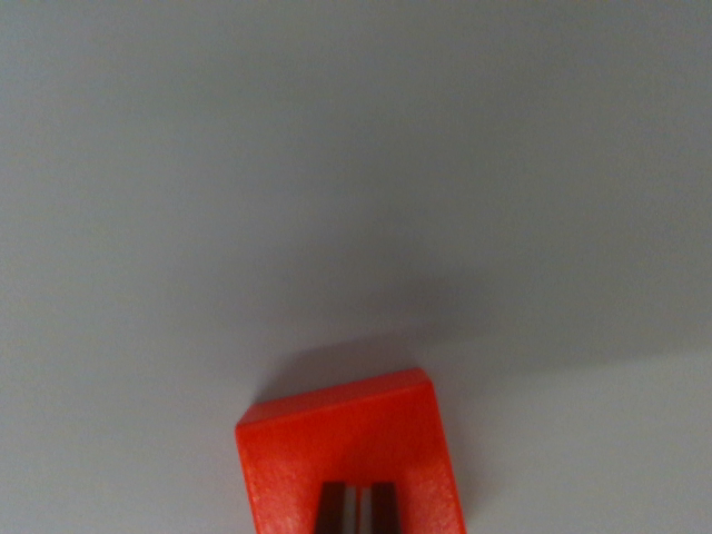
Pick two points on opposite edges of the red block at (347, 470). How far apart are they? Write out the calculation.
Physical span: about 4.4 cm
Edges: (249, 492), (446, 449)
Span in pixels = sqrt((446 - 249)^2 + (492 - 449)^2) = 202 px
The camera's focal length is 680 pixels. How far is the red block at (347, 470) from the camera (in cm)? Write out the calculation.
Distance from the camera = focal length * physical span / span in pixels = 680 * 4.4 / 202 = 14.8 cm
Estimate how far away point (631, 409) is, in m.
0.17
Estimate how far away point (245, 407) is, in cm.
16.6
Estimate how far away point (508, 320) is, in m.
0.17
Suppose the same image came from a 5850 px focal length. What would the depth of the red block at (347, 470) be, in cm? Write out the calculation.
Distance from the camera = focal length * physical span / span in pixels = 5850 * 4.4 / 202 = 127.4 cm
